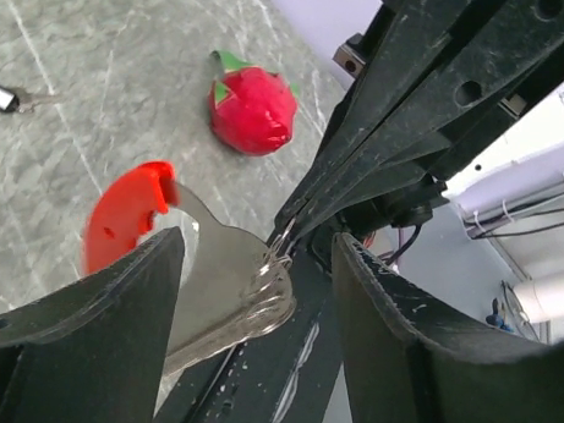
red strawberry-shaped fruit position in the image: (251,109)
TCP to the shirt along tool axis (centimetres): not in this picture
